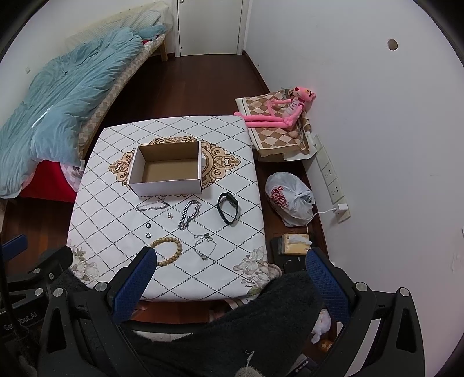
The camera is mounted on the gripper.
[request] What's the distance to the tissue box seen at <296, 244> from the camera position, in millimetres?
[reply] 768
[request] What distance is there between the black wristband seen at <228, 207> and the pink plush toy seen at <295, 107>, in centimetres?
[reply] 70.6
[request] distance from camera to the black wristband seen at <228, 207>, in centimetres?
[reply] 44.7
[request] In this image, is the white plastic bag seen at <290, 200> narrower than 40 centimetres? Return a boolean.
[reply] true
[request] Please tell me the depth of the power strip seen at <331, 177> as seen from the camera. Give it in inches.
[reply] 28.7
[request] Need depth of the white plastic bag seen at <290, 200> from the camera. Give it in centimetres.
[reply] 76.6
